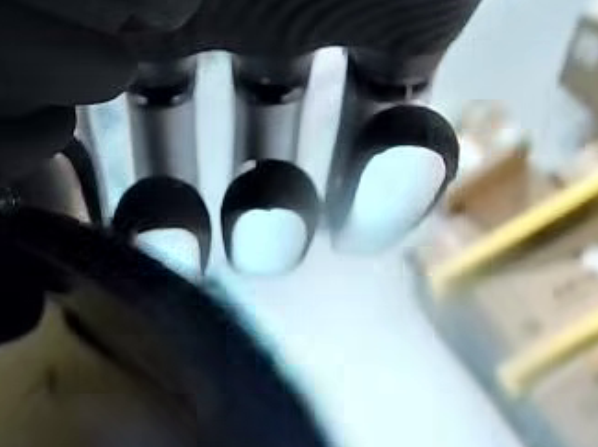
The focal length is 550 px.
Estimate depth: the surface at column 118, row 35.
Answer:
0.063 m.
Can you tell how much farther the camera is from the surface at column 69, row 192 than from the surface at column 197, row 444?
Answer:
0.038 m.
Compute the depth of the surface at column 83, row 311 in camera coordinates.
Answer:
0.077 m.
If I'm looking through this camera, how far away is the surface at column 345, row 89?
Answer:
0.113 m.
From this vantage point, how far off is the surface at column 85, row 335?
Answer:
0.077 m.
